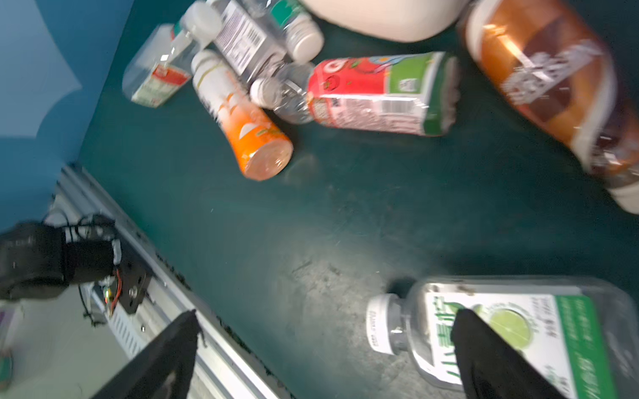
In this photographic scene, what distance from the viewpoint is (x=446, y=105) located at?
0.21 m

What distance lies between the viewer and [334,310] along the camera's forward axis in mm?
294

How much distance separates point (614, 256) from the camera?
196mm

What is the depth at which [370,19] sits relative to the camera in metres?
0.24

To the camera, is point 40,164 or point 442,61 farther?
point 40,164

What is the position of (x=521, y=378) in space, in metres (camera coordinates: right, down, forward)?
(0.046, 0.037, 0.070)

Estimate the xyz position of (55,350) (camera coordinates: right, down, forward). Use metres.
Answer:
(-0.480, 0.254, 0.557)

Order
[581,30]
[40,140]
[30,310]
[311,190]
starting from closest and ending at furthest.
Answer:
[581,30] < [311,190] < [40,140] < [30,310]

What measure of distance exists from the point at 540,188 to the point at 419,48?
0.510 ft

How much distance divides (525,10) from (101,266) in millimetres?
567

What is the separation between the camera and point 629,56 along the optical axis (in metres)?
0.19

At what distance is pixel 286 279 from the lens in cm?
32.3

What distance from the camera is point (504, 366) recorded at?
7.4 centimetres

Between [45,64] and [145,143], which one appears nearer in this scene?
[145,143]

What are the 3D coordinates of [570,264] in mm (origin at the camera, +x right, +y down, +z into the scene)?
(177, 42, 207)

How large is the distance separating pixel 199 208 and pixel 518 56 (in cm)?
38.5

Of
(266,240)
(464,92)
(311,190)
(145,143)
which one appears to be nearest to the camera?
(464,92)

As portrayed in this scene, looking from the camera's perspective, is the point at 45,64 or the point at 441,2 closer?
the point at 441,2

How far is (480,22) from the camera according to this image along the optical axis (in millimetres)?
188

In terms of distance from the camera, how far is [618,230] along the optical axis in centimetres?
19.5

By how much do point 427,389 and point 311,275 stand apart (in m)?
0.13

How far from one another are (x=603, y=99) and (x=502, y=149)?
7.0 cm
